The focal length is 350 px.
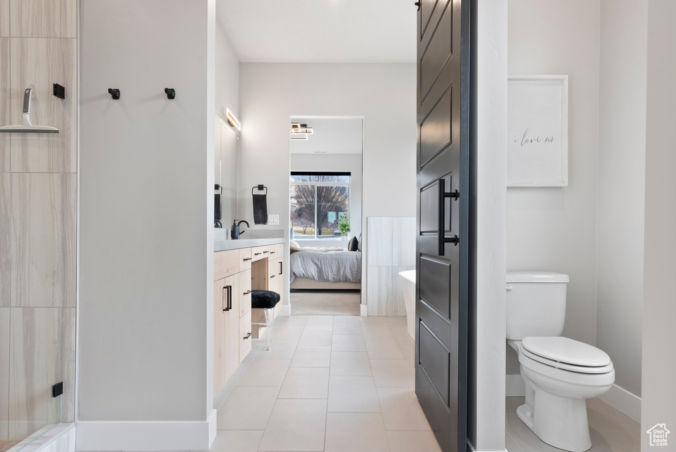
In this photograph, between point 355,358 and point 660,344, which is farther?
point 355,358

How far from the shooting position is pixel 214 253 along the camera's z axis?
1.73m

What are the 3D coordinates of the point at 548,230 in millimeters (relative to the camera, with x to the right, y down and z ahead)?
(1261, 26, 2070)

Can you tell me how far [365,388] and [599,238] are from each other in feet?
5.42

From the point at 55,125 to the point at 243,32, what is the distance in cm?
247

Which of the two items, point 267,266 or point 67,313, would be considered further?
point 267,266

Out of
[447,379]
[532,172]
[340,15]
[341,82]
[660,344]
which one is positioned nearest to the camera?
[660,344]

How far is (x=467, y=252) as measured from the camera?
1.30m

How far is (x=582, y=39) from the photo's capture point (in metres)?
2.06

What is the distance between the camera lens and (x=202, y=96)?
155 cm

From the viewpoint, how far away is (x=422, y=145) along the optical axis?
196 cm

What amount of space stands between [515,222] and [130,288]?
81.5 inches

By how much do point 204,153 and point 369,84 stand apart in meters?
2.99

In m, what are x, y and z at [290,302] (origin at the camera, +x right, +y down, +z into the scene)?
(-0.63, 1.02, 4.62)

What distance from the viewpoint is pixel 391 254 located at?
409 cm

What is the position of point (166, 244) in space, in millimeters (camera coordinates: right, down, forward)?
(-766, 81, 1542)

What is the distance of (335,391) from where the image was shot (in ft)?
6.82

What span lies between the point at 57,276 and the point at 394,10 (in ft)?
10.4

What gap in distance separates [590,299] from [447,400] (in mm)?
1263

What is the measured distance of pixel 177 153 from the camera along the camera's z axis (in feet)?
5.08

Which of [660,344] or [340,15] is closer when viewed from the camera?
[660,344]

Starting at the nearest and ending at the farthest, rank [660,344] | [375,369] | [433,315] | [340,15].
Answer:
1. [660,344]
2. [433,315]
3. [375,369]
4. [340,15]

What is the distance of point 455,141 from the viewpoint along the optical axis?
1.36 metres
